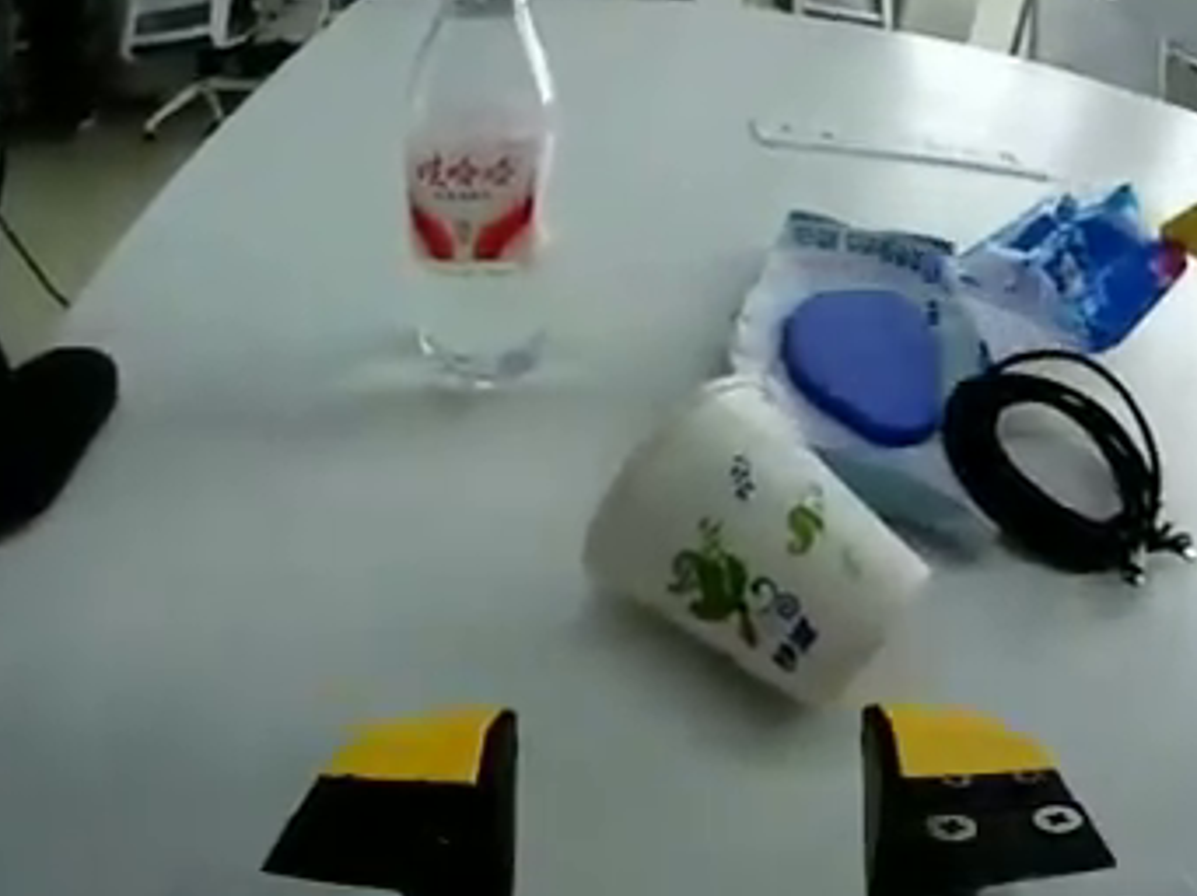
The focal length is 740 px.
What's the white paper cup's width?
58 millimetres.
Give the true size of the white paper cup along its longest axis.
81 millimetres.
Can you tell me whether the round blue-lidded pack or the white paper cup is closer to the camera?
The white paper cup.
